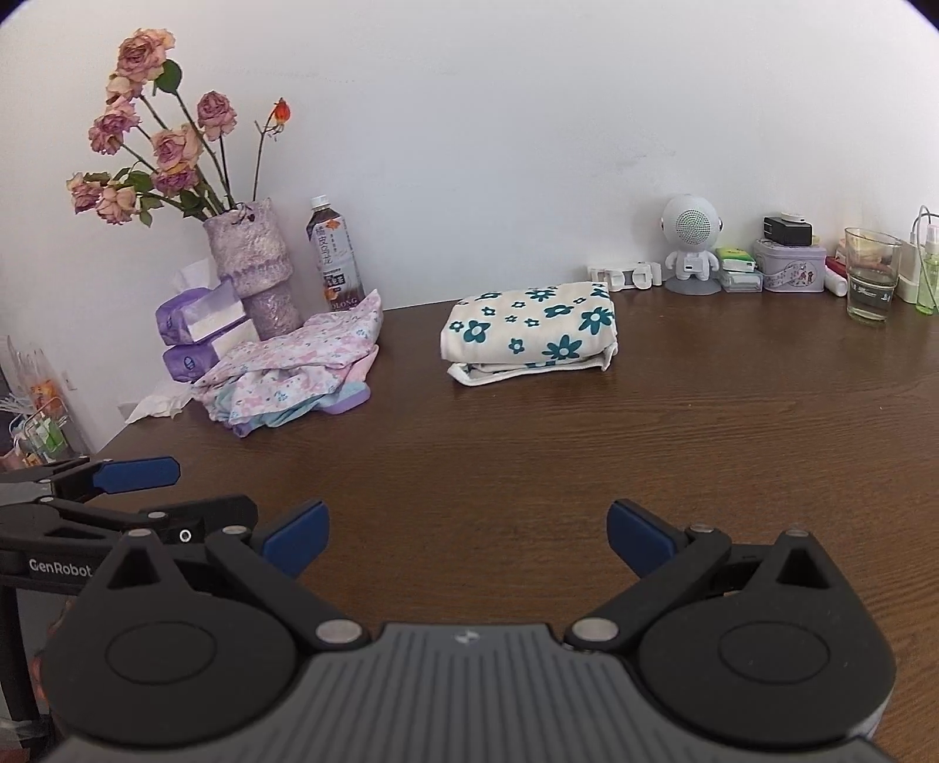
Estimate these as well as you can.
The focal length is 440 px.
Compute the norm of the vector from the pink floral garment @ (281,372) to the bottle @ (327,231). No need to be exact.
261 millimeters
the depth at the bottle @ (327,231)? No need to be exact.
613 millimeters
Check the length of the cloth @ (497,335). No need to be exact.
166 millimeters
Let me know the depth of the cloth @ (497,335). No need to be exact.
412 millimeters
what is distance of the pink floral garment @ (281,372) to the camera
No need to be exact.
479 millimeters
